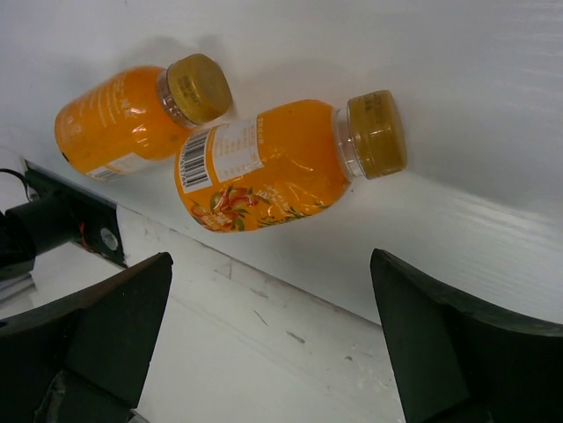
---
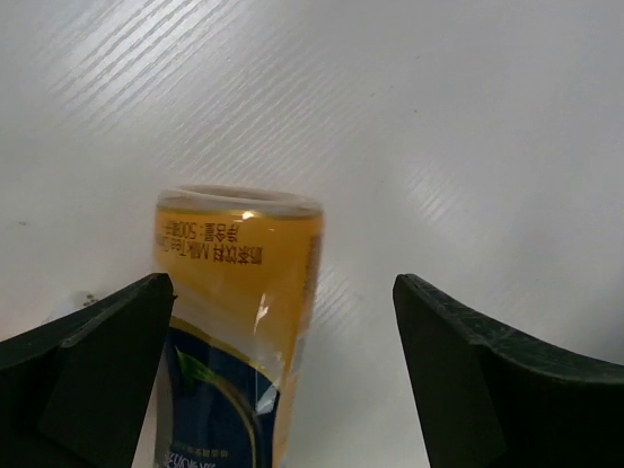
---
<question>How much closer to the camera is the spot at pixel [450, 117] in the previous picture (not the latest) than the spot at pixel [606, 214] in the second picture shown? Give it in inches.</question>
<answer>4 inches.</answer>
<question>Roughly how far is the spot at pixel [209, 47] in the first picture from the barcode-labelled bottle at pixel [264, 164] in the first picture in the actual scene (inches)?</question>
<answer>4 inches.</answer>
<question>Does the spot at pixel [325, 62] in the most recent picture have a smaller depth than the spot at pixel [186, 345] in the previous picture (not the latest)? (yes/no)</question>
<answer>Yes.</answer>
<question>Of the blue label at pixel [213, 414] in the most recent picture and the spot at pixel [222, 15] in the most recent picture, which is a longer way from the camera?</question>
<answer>The spot at pixel [222, 15] in the most recent picture.</answer>
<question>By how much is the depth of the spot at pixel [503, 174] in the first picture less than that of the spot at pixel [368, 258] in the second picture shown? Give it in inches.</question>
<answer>2 inches.</answer>
